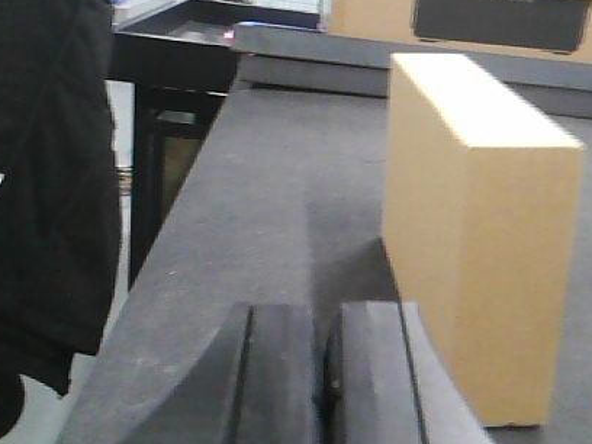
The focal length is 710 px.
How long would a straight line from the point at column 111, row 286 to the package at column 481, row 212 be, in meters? 0.727
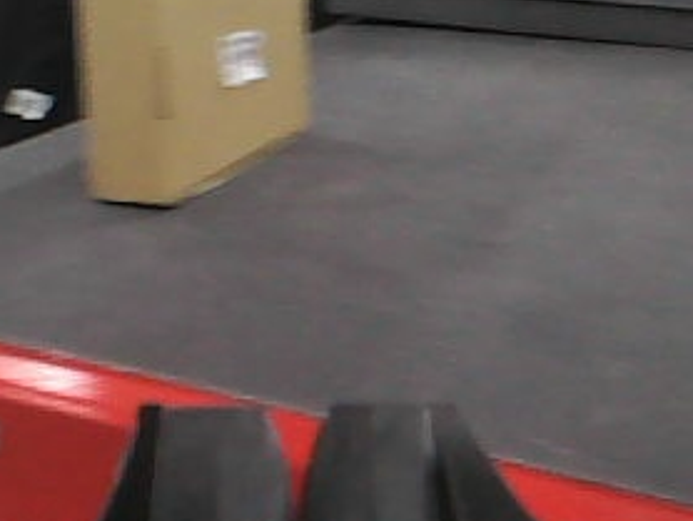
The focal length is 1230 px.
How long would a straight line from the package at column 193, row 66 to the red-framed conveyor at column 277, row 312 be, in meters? 0.228
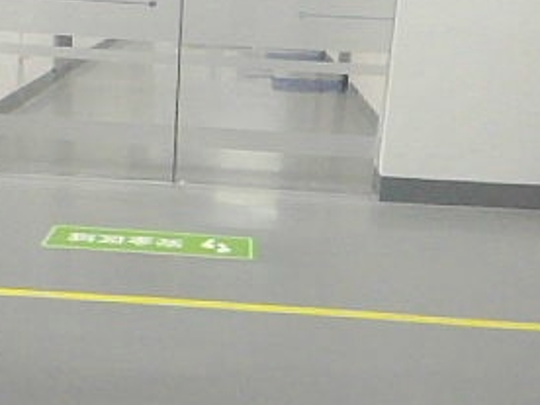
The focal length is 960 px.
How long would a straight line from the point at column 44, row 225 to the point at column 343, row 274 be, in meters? 1.151
